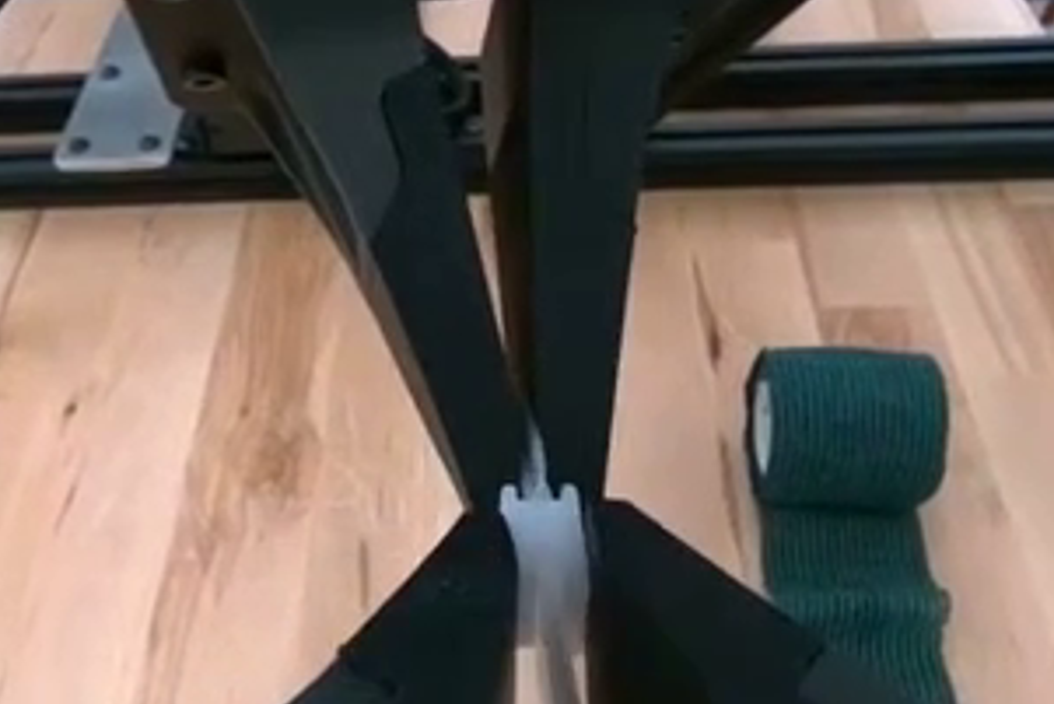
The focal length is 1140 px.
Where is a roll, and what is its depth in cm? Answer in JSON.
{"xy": [845, 436], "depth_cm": 33.3}
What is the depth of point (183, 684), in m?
0.333
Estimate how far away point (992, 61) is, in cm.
48.6
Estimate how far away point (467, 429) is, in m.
0.115
